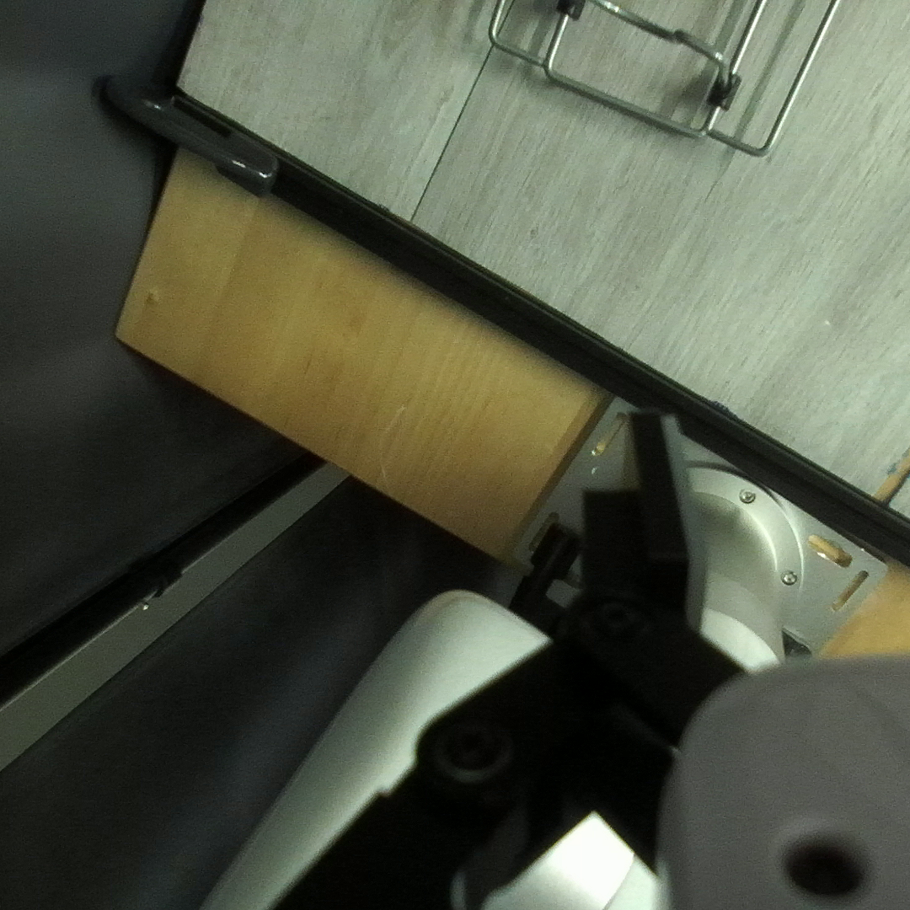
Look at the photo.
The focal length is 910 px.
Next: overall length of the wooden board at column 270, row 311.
0.289m
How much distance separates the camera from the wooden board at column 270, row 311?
0.556m
